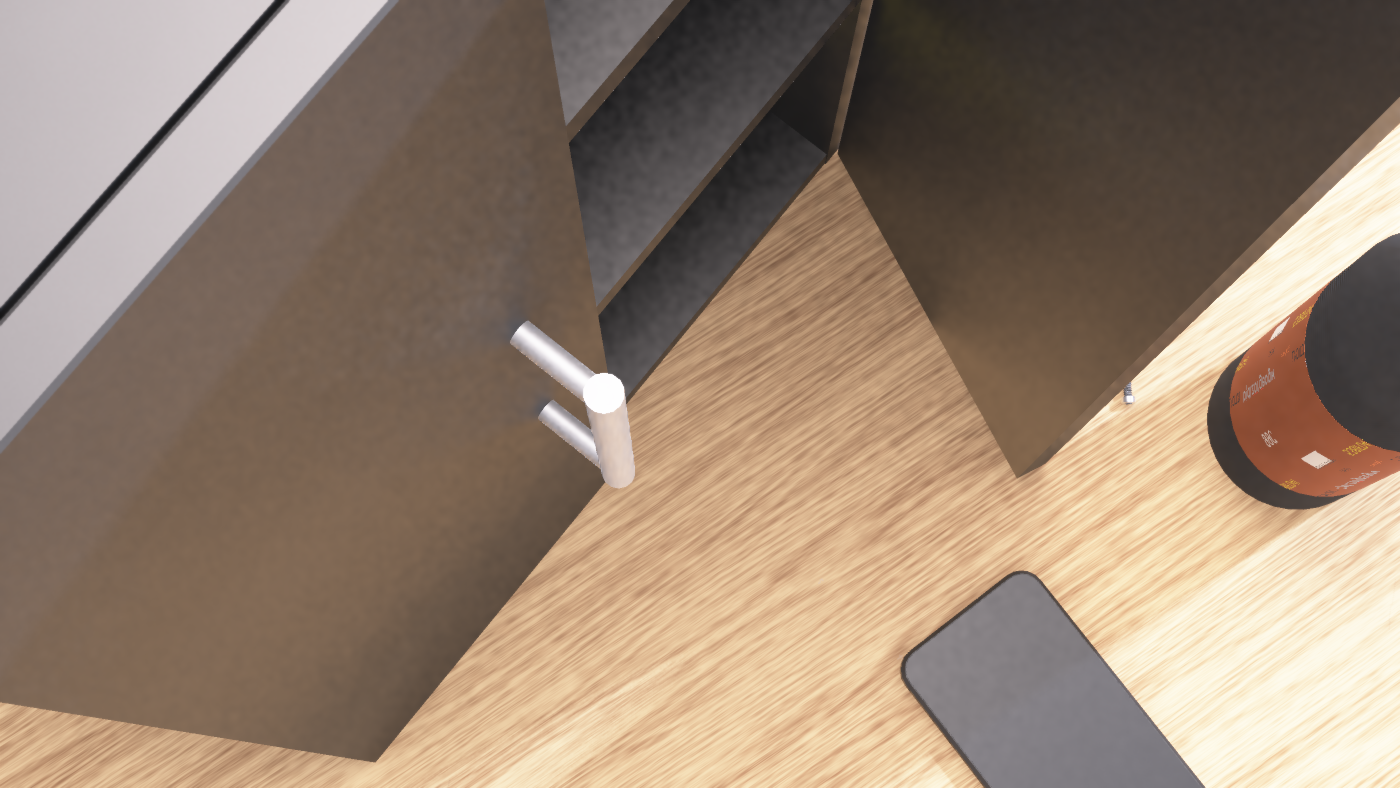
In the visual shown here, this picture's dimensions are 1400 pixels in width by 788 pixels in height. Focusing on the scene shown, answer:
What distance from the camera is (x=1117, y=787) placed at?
898 millimetres

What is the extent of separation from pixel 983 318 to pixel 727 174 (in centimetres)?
15.4

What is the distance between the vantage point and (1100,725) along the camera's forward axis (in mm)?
903

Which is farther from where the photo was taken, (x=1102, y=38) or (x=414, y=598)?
(x=414, y=598)

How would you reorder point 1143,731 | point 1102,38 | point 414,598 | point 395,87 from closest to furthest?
point 395,87 < point 1102,38 < point 414,598 < point 1143,731

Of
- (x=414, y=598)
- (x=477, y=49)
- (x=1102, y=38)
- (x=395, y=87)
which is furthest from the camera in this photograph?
(x=414, y=598)

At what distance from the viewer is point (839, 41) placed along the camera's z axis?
81.5 centimetres

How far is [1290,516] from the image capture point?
3.048 ft

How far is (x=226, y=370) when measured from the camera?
1.274ft

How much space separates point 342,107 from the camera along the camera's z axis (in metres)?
0.349

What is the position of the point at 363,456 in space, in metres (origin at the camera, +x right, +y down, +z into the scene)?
(-0.082, 0.015, 0.521)

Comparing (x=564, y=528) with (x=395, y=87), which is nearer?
(x=395, y=87)

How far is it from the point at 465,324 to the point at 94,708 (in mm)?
126

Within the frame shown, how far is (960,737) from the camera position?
0.901m

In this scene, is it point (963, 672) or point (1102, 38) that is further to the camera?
point (963, 672)

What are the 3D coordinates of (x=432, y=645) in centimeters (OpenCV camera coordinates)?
(-10.3, 9.7, 81.9)

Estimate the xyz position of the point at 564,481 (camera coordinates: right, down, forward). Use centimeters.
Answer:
(-5.2, 3.4, 82.5)

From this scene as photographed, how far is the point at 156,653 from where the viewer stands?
480 mm

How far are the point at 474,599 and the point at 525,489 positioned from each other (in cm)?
8.9

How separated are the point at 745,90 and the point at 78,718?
406mm

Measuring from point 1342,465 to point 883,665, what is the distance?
0.695ft

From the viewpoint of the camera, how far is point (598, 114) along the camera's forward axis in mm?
743

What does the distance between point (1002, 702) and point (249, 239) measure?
608 mm
